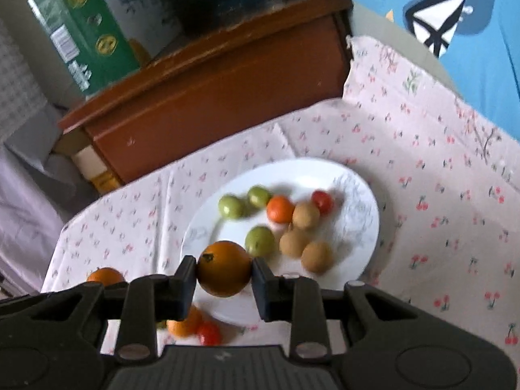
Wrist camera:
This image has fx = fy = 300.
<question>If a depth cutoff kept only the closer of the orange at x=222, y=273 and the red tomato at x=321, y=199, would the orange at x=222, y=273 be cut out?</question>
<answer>No</answer>
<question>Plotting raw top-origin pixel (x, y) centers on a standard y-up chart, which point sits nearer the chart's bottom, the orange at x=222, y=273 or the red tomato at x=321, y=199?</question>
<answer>The red tomato</answer>
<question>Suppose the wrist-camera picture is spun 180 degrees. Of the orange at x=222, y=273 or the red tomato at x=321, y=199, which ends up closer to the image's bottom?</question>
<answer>The red tomato</answer>
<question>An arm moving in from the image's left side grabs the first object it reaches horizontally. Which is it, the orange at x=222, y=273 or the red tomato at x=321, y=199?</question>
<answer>The orange</answer>
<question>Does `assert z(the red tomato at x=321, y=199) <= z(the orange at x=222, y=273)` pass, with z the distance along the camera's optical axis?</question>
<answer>No</answer>
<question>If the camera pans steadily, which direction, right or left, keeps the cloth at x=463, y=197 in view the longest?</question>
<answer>Right</answer>
